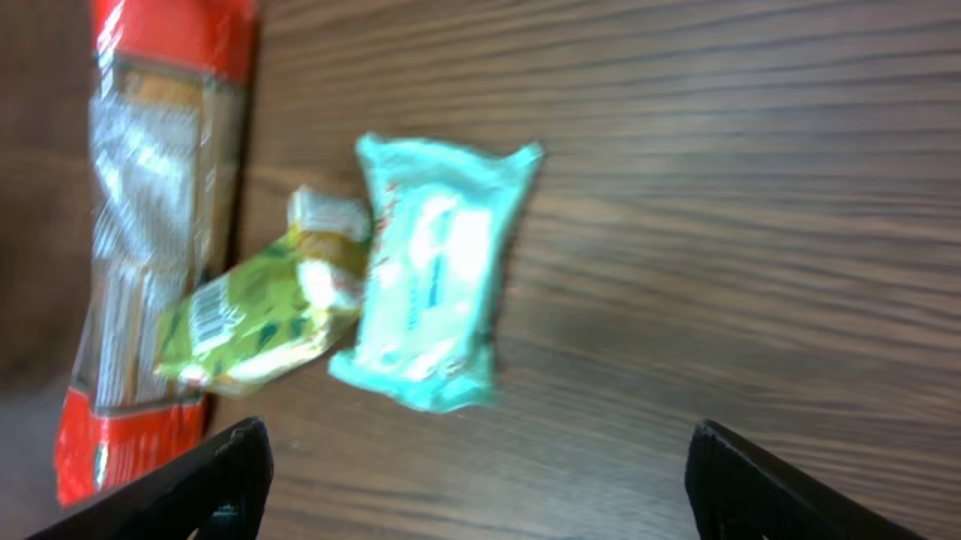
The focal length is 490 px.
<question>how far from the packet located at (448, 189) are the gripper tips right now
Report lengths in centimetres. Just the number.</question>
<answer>13.2</answer>
